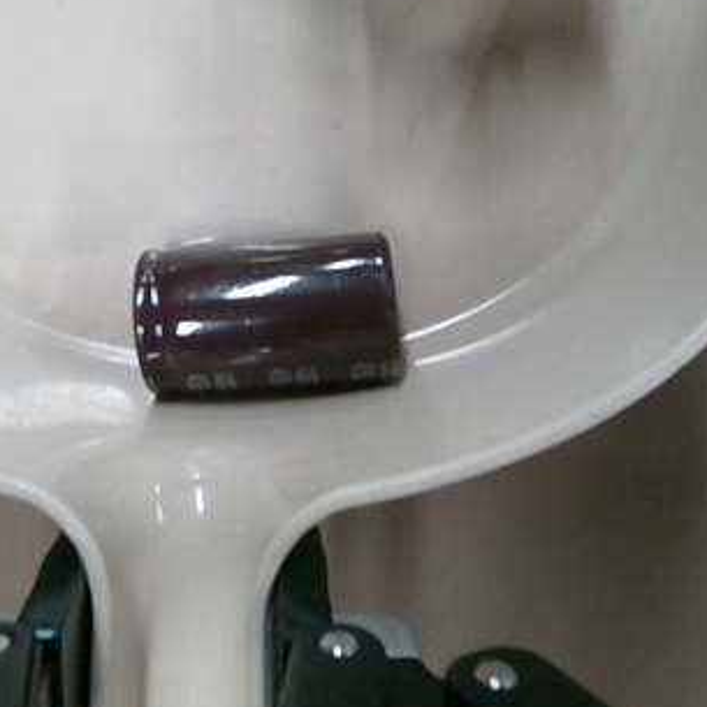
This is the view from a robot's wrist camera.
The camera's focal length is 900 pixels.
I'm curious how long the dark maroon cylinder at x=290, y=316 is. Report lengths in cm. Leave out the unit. 5.3
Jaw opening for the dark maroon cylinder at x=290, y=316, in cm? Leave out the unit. 3.0
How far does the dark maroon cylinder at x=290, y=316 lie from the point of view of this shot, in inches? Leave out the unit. 7.1
